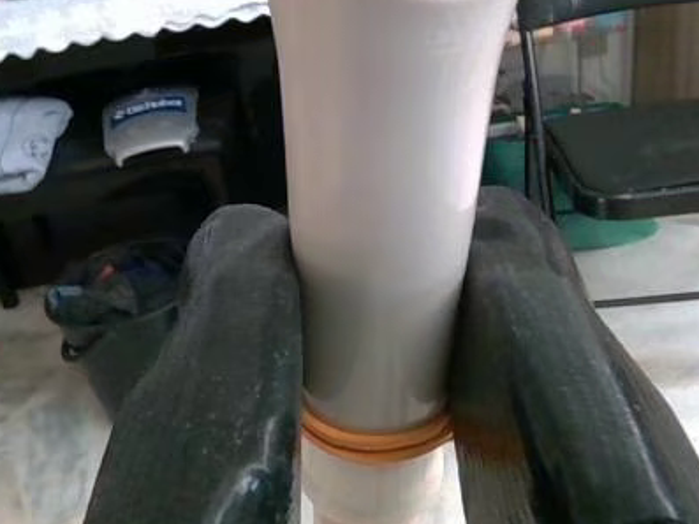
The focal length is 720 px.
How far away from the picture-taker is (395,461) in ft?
0.319

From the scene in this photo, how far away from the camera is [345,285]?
7.9cm

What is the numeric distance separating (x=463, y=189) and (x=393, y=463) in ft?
0.138

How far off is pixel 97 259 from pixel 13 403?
336mm

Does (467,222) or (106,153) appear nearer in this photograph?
(467,222)

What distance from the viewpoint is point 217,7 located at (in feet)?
3.721

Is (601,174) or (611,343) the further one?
(601,174)

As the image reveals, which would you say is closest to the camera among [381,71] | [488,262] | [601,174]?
[381,71]

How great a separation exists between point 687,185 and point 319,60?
0.982 meters

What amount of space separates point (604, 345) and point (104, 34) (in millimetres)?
1211

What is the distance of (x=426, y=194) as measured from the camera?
0.232 feet

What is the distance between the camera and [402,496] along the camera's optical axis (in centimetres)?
10.6

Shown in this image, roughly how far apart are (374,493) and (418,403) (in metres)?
0.017

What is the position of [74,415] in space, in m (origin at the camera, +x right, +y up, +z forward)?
(-0.474, -0.265, 1.236)

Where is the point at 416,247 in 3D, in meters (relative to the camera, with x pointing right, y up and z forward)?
(0.007, 0.002, 0.075)

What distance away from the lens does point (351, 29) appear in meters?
0.061

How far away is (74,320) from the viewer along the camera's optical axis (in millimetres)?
1080

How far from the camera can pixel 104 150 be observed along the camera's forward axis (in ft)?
3.858

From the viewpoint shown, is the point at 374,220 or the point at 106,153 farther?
the point at 106,153

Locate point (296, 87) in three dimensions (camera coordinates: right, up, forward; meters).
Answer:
(-0.005, 0.017, 0.068)

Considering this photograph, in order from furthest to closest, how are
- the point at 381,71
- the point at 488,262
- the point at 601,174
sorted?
the point at 601,174 → the point at 488,262 → the point at 381,71

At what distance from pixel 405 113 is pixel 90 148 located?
122.5 cm

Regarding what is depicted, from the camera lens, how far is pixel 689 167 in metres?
0.968
